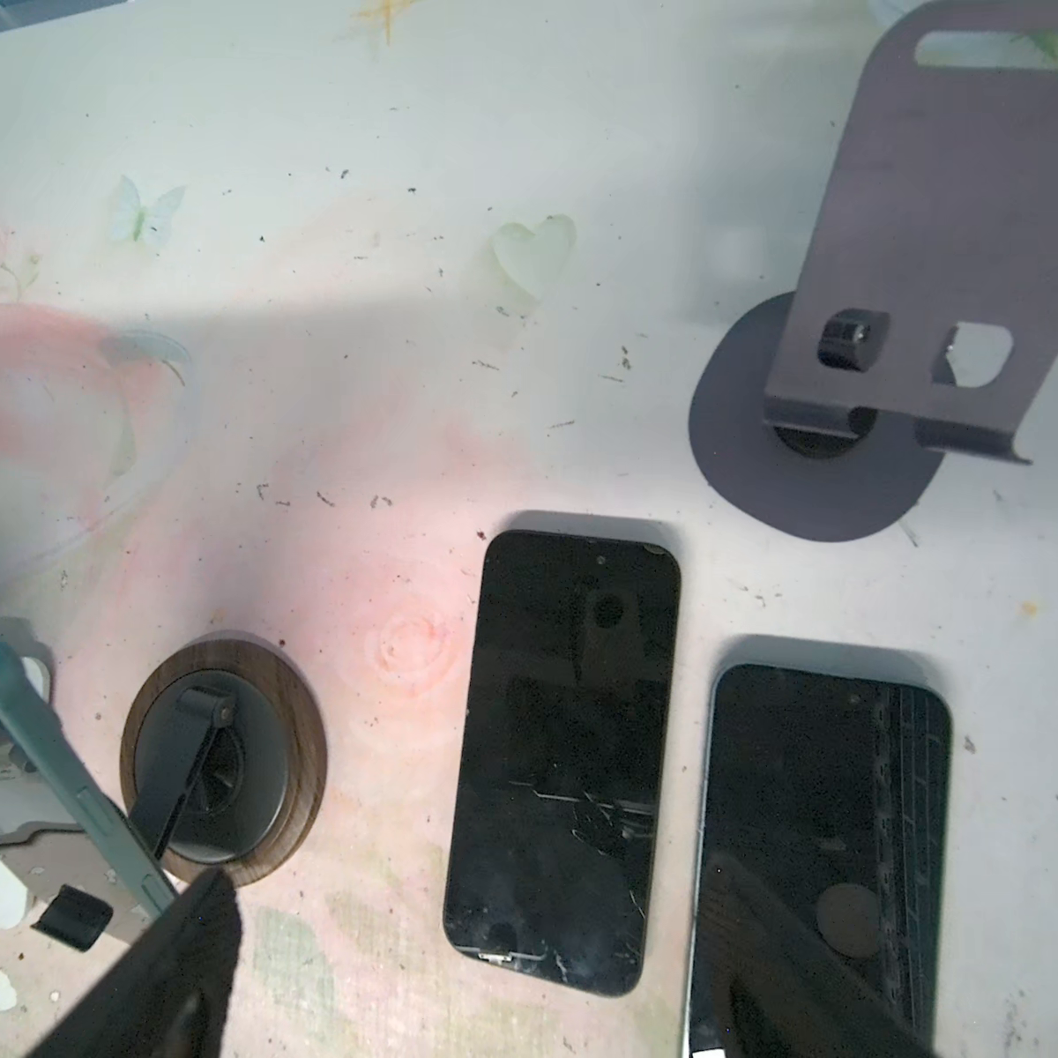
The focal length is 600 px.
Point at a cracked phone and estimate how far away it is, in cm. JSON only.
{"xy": [554, 828], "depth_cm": 21.6}
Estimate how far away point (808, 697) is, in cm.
19.9
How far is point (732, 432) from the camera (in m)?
0.22
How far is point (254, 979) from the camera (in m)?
0.24
